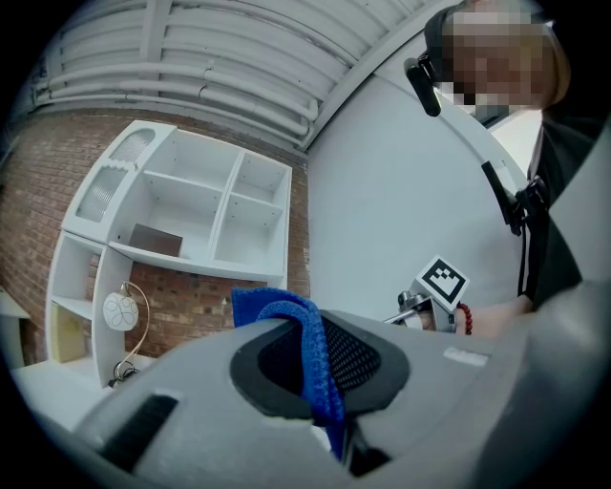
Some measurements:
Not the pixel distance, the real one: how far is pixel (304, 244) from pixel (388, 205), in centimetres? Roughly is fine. 65 cm
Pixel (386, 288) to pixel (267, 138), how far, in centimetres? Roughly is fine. 163 cm
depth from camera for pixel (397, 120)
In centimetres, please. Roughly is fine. 60 cm
